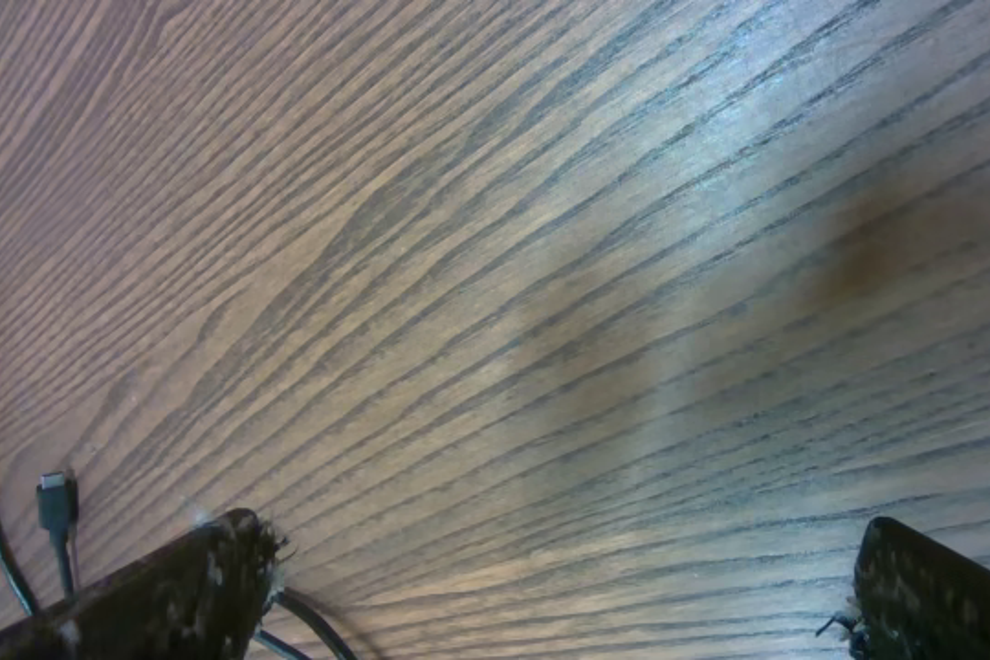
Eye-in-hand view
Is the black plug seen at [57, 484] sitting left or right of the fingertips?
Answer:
Left
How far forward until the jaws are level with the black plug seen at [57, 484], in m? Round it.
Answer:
Approximately 0.15 m
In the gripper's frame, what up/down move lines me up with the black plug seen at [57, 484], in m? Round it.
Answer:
Down 0.11 m
